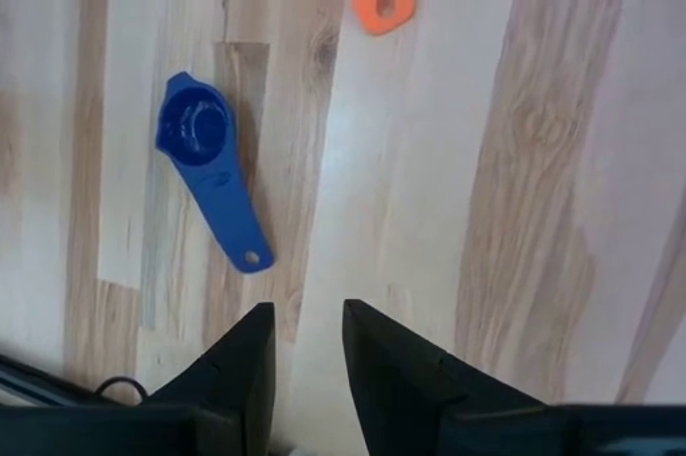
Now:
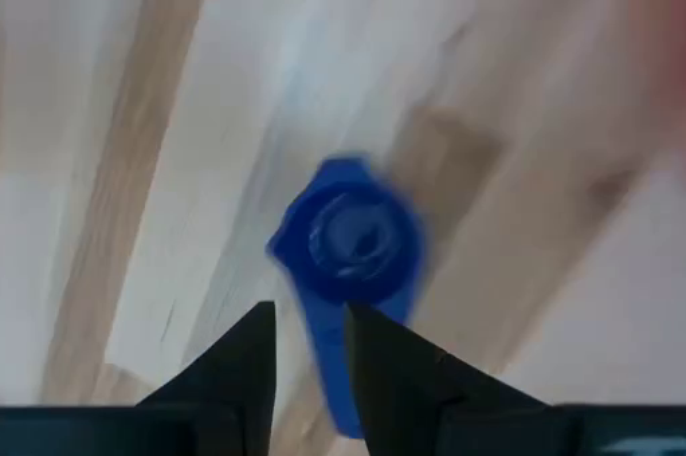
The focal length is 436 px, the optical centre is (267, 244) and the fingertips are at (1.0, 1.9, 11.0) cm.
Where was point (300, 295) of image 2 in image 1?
[178, 169]
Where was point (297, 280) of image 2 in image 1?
[174, 160]
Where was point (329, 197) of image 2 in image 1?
[186, 103]
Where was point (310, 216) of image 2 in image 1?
[177, 116]
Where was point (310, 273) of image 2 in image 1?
[182, 153]
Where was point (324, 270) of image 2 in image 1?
[190, 149]
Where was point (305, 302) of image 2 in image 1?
[182, 173]
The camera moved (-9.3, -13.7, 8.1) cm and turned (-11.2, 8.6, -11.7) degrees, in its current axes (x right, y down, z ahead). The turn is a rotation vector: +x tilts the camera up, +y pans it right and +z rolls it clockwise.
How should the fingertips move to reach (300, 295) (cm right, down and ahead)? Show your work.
Same point in image 1: (178, 169)
Lens distortion: small
With the camera's turn undone = (178, 169) rotated by (11.2, -8.6, 11.7) degrees = (128, 46)
Shift in y = 46 - 295 = -249 px
Pixels from centre = 46 - 244 = -198 px
Depth = (focal length * move down - pixels from centre * move ahead) / shift = (436 * (-13.7) - (-198) * 8.1) / (-249) = (-5973.2 - (-1603.8)) / (-249) = -4369.4 / (-249) = 17.5 cm
Right of the camera = (x - centre x) * depth / focal length = (300 - 267) * 17.5 / 436 = 1.3 cm
Down from the camera = (y - centre y) * depth / focal length = (295 - 244) * 17.5 / 436 = 2.0 cm
Offset = (right, down, depth) - fingertips = (1.3, 2.0, 17.5) - (1.0, 1.9, 11.0) = (0.3, 0.1, 6.5) cm
Between the fingers? no
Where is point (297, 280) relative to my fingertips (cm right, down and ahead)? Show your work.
Same point in image 1: (174, 160)
Lens distortion: small
With the camera's turn undone = (174, 160) rotated by (11.2, -8.6, 11.7) degrees = (125, 35)
Shift in y = 35 - 280 = -245 px
Pixels from centre = 35 - 244 = -209 px
Depth = (focal length * move down - pixels from centre * move ahead) / shift = (436 * (-13.7) - (-209) * 8.1) / (-245) = (-5973.2 - (-1692.9)) / (-245) = -4280.3 / (-245) = 17.5 cm
Right of the camera = (x - centre x) * depth / focal length = (297 - 267) * 17.5 / 436 = 1.2 cm
Down from the camera = (y - centre y) * depth / focal length = (280 - 244) * 17.5 / 436 = 1.4 cm
Offset = (right, down, depth) - fingertips = (1.2, 1.4, 17.5) - (1.0, 1.9, 11.0) = (0.2, -0.5, 6.5) cm
Between the fingers? no
